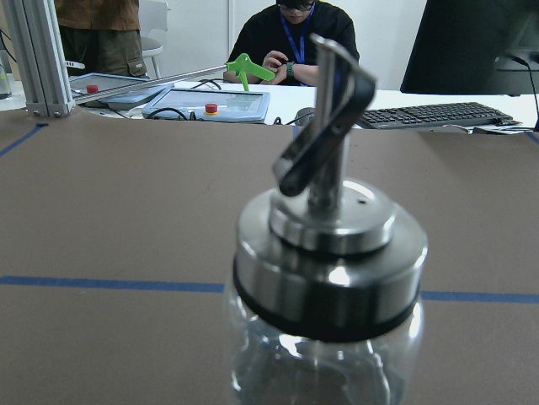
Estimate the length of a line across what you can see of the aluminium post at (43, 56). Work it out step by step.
True span: about 6.6 cm
Edges: (18, 62), (63, 52)
Span in pixels = sqrt((63 - 18)^2 + (62 - 52)^2) = 46 px
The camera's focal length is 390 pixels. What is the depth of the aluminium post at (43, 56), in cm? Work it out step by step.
Distance = focal length * true span / span in pixels = 390 * 6.6 / 46 = 56.0 cm
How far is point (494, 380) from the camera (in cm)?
25.6
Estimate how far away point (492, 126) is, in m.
1.022
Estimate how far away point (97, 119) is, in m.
0.639
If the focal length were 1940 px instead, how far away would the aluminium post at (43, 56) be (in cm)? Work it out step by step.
Distance = focal length * true span / span in pixels = 1940 * 6.6 / 46 = 278.3 cm
